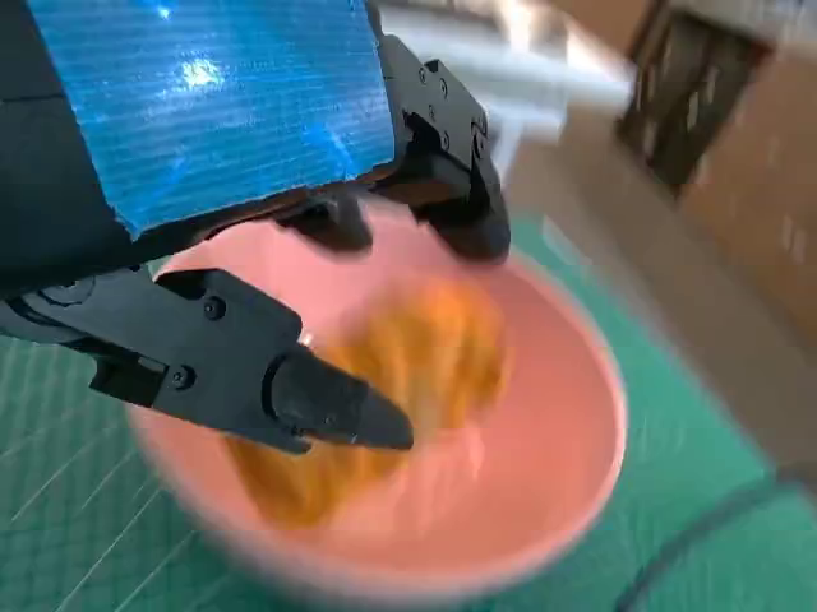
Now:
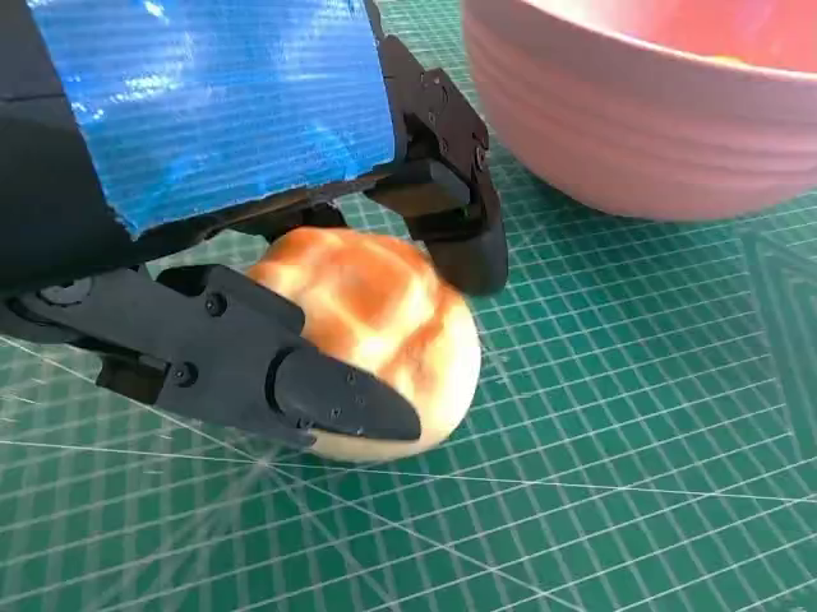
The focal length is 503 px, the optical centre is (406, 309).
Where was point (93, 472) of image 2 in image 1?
out of view
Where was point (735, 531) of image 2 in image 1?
out of view
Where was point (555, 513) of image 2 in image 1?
out of view
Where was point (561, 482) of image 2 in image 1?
out of view
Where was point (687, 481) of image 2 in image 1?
out of view
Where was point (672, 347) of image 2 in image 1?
out of view
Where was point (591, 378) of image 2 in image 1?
out of view
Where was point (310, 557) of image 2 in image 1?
out of view
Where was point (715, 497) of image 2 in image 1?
out of view
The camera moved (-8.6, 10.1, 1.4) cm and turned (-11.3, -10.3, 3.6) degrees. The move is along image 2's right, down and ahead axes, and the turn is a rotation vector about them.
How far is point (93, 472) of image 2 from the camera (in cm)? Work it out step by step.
Same point in image 1: out of view, so can't triangulate
Depth by eye ≈ 15.2 cm
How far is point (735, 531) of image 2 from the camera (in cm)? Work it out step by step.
Same point in image 1: out of view, so can't triangulate
Depth by eye ≈ 15.3 cm
